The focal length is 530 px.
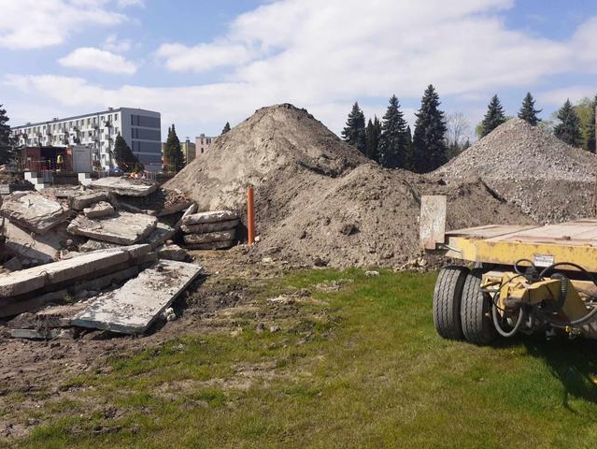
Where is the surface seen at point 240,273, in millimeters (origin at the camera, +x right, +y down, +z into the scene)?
(-1114, 942, 10255)

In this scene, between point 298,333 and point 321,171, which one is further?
point 321,171

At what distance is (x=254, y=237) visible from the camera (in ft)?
43.6

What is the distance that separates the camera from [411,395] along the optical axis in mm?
4595

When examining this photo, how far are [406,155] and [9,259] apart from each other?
4729 cm

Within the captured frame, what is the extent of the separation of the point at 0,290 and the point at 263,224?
7912 mm

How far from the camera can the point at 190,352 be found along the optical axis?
19.1 feet

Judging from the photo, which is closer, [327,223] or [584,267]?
[584,267]

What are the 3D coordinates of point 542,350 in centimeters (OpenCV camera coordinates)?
(248, 128, 545)

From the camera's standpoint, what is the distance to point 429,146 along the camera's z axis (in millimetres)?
54747

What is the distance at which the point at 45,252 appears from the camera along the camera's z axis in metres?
10.7

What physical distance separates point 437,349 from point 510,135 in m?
34.5

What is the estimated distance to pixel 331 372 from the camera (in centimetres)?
522

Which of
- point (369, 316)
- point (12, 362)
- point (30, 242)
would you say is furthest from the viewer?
point (30, 242)

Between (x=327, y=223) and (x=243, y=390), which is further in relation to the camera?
(x=327, y=223)

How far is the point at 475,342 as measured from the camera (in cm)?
546

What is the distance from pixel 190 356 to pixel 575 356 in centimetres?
388

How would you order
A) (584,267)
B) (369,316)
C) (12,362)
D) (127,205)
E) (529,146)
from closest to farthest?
(584,267)
(12,362)
(369,316)
(127,205)
(529,146)

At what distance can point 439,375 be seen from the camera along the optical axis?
4.97m

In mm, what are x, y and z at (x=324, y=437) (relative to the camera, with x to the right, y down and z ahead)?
(192, 1558, 3915)

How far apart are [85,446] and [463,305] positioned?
3536mm

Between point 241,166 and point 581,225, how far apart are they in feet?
38.8

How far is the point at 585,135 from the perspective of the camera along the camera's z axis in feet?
232
